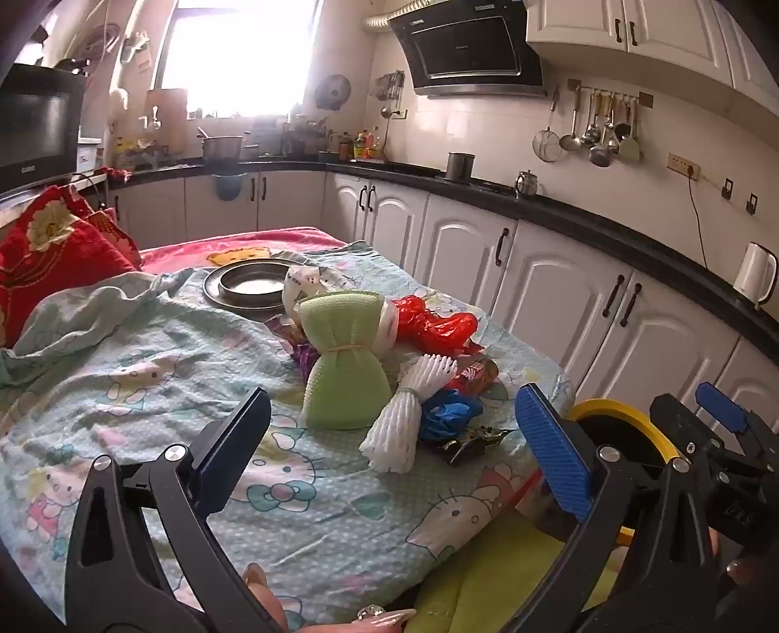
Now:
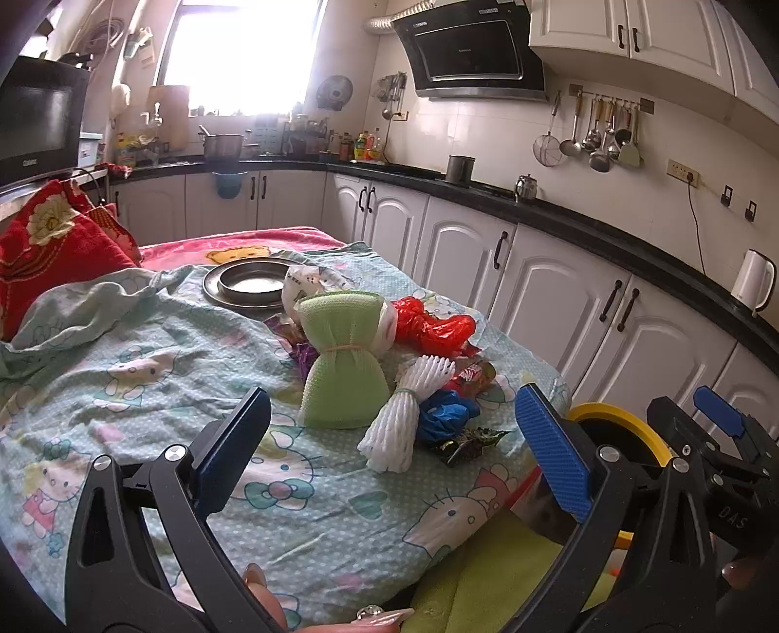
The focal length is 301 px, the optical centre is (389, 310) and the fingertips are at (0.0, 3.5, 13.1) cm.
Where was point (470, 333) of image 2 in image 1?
[472, 331]
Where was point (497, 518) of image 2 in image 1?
[501, 517]
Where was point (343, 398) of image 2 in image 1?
[345, 398]
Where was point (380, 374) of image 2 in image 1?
[381, 373]
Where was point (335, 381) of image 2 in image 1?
[336, 381]
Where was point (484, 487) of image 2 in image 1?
[487, 486]
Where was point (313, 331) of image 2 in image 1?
[313, 331]
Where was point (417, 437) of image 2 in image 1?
[420, 437]
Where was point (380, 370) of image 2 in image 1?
[382, 370]
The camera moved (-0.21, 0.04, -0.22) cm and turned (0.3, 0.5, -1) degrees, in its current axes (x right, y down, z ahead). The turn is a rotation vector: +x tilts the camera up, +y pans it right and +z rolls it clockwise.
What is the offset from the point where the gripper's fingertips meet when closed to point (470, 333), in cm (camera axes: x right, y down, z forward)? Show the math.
Match in image 1: (472, 331)
Lens distortion: small
Corrected for the turn = (472, 331) rotated by (-0.3, -0.5, 1) degrees = (469, 334)
Shift in x = 469 - 470 = -1 px, too small to triangulate
Depth ≈ 37.0 cm
Right of the camera ≈ 10.3 cm
Down from the camera ≈ 3.0 cm
From the fingertips = (right, down, depth) - fingertips = (10.3, 3.0, 37.0) - (0.0, 3.5, 13.1) = (10.3, -0.5, 23.9) cm
Between the fingers? no
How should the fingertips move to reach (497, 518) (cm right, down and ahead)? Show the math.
Match in image 1: (501, 517)
Lens distortion: too large to triangulate
Depth ≈ 22.6 cm
Right of the camera ≈ 10.5 cm
Down from the camera ≈ 20.3 cm
From the fingertips = (right, down, depth) - fingertips = (10.5, 20.3, 22.6) - (0.0, 3.5, 13.1) = (10.5, 16.8, 9.5) cm
Between the fingers? no
